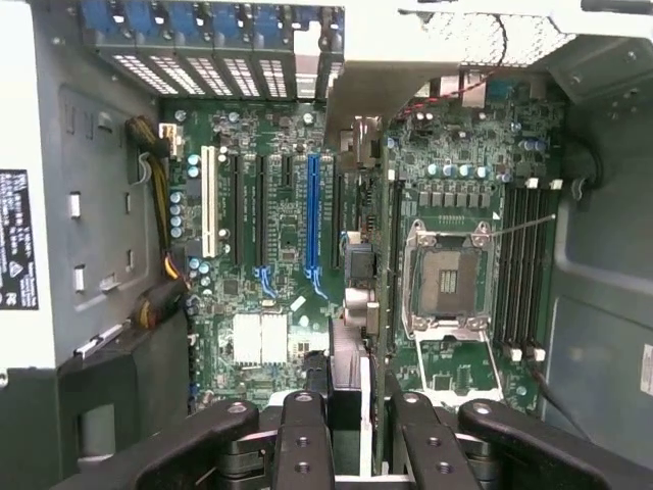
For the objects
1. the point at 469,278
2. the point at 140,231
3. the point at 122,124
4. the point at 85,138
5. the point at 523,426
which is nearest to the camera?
the point at 523,426

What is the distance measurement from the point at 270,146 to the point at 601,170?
0.821 feet

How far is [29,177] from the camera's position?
6.99 inches

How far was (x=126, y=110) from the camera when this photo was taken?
0.26 meters

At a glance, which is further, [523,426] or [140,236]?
[140,236]

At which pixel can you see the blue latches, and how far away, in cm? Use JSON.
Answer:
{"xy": [141, 16], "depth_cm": 19.4}

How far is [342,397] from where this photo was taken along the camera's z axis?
11.5cm

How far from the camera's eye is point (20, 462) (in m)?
0.19

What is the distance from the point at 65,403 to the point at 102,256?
0.08 metres

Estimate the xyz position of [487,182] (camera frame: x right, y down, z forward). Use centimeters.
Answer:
(13.5, -5.6, 33.3)

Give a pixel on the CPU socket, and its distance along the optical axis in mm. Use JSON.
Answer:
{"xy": [444, 281], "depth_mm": 342}

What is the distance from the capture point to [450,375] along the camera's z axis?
0.35 metres

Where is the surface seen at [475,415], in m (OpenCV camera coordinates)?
(0.037, 0.041, 0.098)

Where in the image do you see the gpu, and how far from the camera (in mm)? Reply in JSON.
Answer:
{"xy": [358, 347], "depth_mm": 134}

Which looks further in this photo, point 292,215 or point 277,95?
point 292,215

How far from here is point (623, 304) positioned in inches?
10.65

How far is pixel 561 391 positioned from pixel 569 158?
19.3 cm

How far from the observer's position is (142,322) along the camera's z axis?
264 mm

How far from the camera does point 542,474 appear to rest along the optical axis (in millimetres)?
86

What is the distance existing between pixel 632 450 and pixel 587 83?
24.1cm
